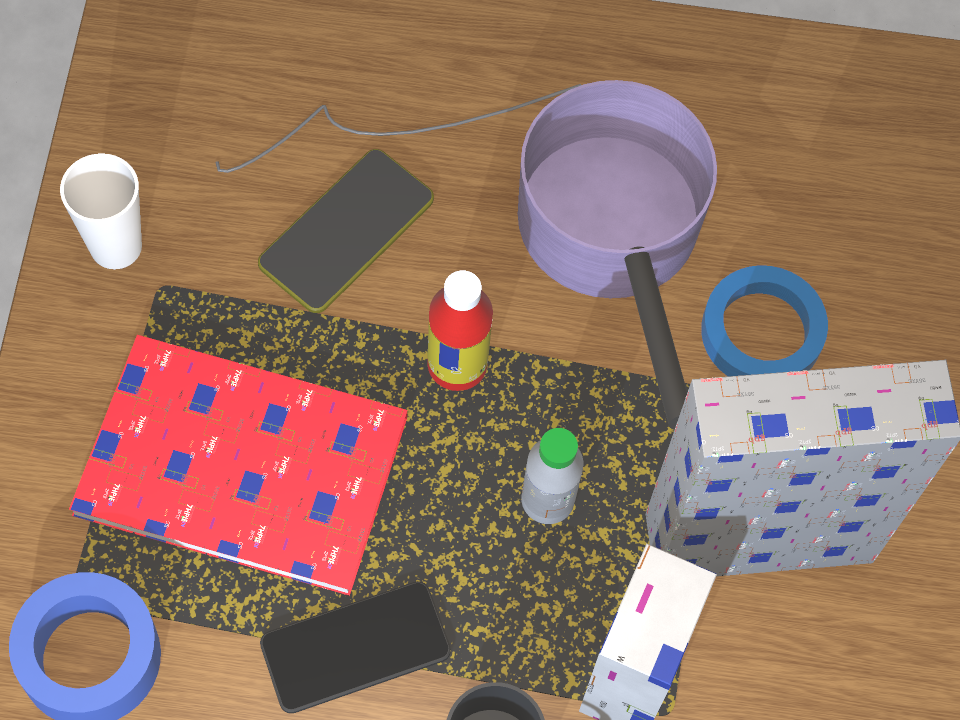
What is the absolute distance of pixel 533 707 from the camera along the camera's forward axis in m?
1.56

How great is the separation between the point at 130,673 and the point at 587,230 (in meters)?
0.57

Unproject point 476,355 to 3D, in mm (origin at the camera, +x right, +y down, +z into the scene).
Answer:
(-3, -4, 1686)

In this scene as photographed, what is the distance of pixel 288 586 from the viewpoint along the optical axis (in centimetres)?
167.0

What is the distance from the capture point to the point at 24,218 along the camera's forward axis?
258.6cm

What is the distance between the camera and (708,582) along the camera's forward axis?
1.50 meters

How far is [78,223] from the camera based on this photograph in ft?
5.57

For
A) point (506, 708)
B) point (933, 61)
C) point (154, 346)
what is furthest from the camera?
point (933, 61)

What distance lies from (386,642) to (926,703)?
447 mm

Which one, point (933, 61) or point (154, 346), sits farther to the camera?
point (933, 61)

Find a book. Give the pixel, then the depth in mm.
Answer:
(240, 464), 1693 mm

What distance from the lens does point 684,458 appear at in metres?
1.50

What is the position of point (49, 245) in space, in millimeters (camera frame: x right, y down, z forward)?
(-383, -102, 1790)

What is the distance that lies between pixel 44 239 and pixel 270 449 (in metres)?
0.29

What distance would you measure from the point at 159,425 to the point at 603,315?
40.1 centimetres

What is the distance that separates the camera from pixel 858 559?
168.3cm

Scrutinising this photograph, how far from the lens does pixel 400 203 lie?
1808 millimetres

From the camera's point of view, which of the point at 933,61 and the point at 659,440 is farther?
the point at 933,61
